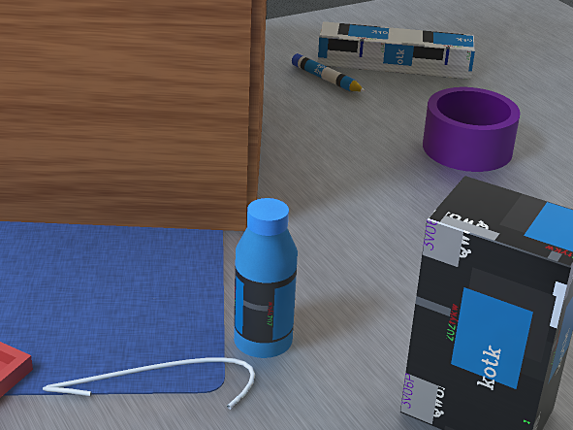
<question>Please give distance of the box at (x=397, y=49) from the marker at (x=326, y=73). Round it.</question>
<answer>4 inches</answer>
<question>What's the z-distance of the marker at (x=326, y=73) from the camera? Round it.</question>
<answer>47 inches</answer>
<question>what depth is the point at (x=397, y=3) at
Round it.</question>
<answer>56 inches</answer>
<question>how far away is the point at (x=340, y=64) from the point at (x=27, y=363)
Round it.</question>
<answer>24 inches</answer>
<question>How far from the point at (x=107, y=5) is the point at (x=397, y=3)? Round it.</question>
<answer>26 inches</answer>
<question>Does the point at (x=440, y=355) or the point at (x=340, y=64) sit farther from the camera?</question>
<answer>The point at (x=340, y=64)</answer>
